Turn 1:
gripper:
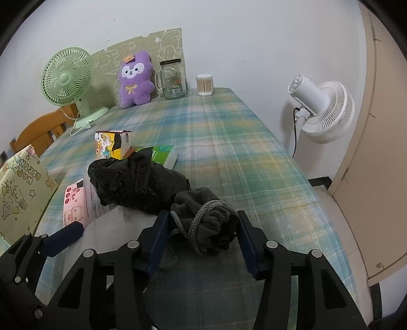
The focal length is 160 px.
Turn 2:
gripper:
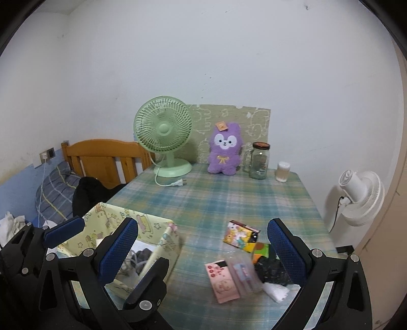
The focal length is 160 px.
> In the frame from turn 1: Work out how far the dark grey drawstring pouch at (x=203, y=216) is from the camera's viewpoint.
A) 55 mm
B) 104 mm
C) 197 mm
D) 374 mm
B) 104 mm
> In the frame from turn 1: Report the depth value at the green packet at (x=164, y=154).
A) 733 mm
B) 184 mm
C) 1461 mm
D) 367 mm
B) 184 mm
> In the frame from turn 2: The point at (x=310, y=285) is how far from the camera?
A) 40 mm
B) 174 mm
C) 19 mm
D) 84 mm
A) 40 mm
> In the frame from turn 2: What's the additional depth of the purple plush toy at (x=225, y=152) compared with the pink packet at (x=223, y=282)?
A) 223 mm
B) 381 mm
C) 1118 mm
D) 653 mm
B) 381 mm
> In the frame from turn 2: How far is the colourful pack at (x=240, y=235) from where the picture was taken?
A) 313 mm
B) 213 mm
A) 313 mm
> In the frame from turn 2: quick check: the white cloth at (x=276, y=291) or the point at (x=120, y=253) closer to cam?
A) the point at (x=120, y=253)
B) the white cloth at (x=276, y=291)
A) the point at (x=120, y=253)
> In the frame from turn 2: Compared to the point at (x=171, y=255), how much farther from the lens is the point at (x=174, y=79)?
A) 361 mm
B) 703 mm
A) 361 mm
